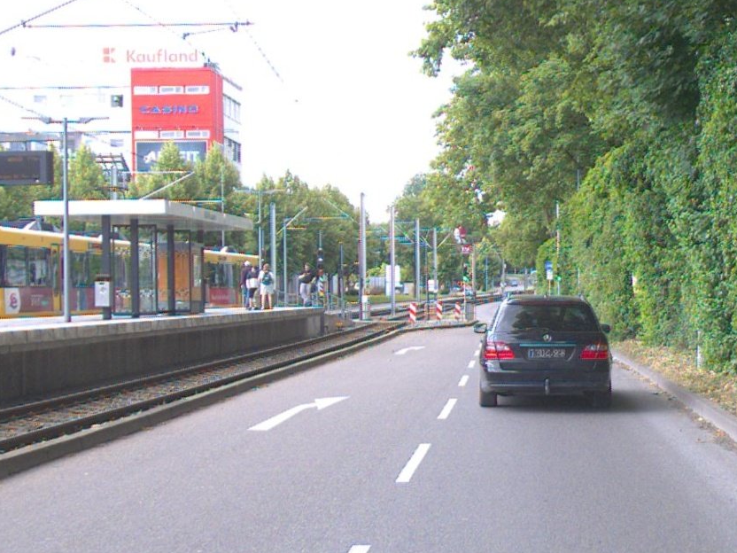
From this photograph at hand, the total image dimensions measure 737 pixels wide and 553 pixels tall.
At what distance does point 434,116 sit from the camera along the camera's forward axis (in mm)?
72642

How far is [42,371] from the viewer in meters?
25.2

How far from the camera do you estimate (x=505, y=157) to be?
188 ft

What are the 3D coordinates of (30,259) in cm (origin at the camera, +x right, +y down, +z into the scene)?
(-1011, -50, 4504)

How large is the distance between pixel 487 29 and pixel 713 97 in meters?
15.1

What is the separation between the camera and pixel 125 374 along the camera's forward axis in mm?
30235

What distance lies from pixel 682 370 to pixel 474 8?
467 inches

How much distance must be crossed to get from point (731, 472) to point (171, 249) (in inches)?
1172

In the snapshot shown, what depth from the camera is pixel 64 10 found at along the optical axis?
25353mm

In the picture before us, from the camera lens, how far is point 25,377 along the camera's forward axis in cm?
2434

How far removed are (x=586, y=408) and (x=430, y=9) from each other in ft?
57.9

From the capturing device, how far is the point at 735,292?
68.2 feet

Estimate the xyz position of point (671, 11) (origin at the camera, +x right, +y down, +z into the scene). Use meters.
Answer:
(4.35, -3.65, 20.28)

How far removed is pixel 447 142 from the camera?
70.0 metres

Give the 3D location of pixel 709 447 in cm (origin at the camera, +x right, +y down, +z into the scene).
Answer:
(344, 166, 1417)

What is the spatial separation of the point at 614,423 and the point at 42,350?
1027 cm

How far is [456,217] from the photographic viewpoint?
2788 inches

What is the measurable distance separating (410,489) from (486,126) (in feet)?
146
